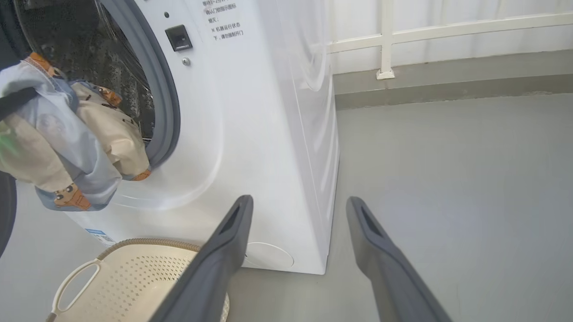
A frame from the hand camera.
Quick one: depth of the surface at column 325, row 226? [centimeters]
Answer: That's 45.8 cm.
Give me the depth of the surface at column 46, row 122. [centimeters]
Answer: About 27.0 cm from the camera.
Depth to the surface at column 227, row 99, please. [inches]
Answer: Around 9.5 in.
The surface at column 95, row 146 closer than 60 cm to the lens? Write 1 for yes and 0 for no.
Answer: 1
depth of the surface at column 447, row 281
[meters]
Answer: 0.398 m.
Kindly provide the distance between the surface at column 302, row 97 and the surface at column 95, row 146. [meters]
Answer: Roughly 0.266 m in a straight line.
